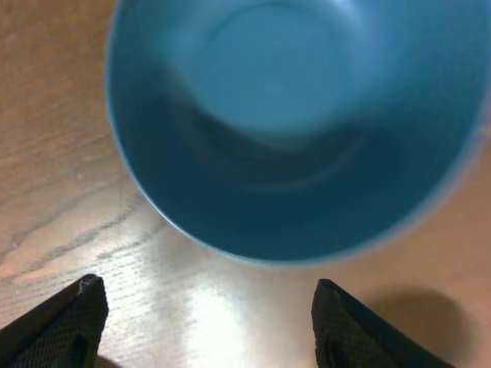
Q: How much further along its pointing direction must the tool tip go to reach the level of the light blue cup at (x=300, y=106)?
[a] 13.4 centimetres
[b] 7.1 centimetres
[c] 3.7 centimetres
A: [a]
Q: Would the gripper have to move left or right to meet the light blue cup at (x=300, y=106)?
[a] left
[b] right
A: [b]
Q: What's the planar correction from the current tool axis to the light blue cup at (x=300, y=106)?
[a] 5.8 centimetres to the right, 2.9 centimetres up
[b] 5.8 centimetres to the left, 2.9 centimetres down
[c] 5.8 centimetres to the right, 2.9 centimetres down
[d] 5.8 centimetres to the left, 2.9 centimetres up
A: [a]
